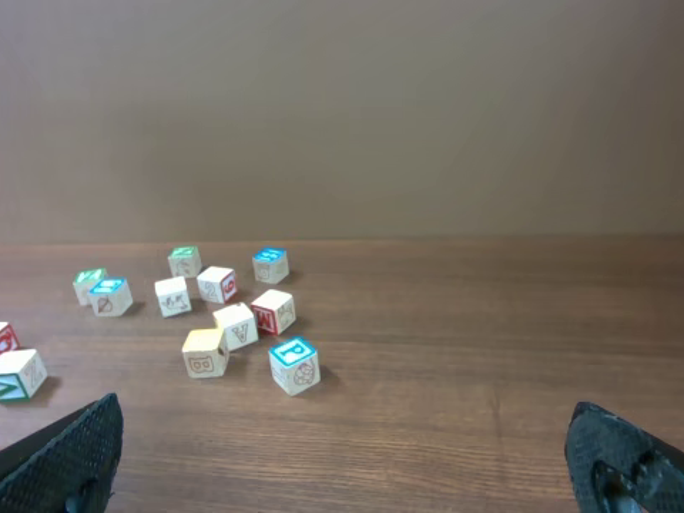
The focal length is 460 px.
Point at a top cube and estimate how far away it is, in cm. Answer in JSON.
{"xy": [271, 261], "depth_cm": 52.8}
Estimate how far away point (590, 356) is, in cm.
38.8
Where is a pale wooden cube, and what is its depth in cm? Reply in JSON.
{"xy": [14, 376], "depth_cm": 37.6}
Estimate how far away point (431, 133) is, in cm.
56.7
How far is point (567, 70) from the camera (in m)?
0.518
